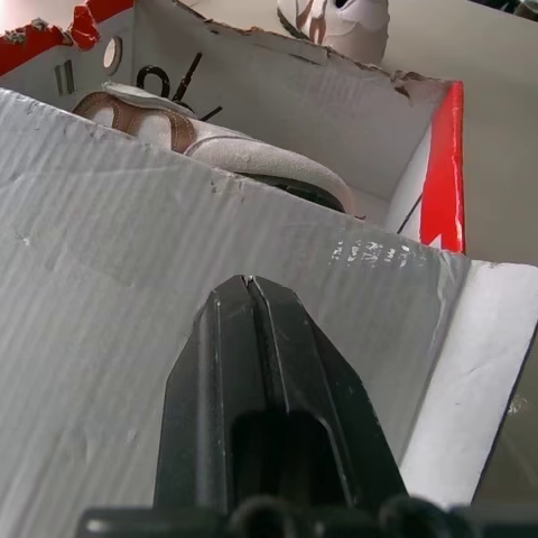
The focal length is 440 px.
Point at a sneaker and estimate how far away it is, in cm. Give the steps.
Pixel: (157, 120)
Edges: (89, 95), (352, 195)
Size in the image = √((352 − 89)² + (195 − 95)²) = 281 px
Physical size ≈ 10.5 cm
Depth = focal length × physical size / size in the image = 440 × 10.5 / 281 = 16.4 cm
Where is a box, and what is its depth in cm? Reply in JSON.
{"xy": [39, 252], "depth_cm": 11.6}
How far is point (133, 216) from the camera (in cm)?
11.8
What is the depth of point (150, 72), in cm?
24.3
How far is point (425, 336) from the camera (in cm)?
10.7
